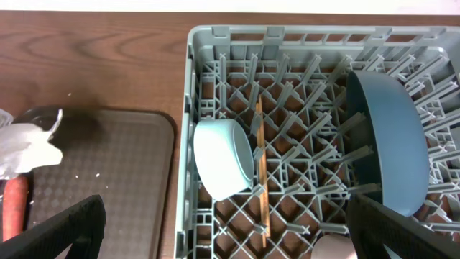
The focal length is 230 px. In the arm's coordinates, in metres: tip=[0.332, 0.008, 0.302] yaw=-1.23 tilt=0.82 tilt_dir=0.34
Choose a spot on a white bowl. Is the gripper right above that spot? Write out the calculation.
White bowl: pixel (224, 161)
Spot straight below the gripper: (227, 221)
Gap right in the picture ≈ -0.005 m
Gap up in the picture ≈ 0.069 m
Picture right, in the arm's axes = (cos(yaw), sin(yaw)) = (cos(-1.23), sin(-1.23)) = (0.334, -0.942)
Picture up, in the arm's axes = (-sin(yaw), cos(yaw)) = (0.942, 0.334)
Move = gap right × picture right + gap up × picture up = -0.005 × (0.334, -0.942) + 0.069 × (0.942, 0.334) = (0.063, 0.028) m
Target = tip + move = (0.332, 0.008) + (0.063, 0.028) = (0.395, 0.036) m
Length of the move = √(0.063² + 0.028²) = 0.069 m
Lined up (within 0.02 m)? 0.069 ≥ 0.02, so no
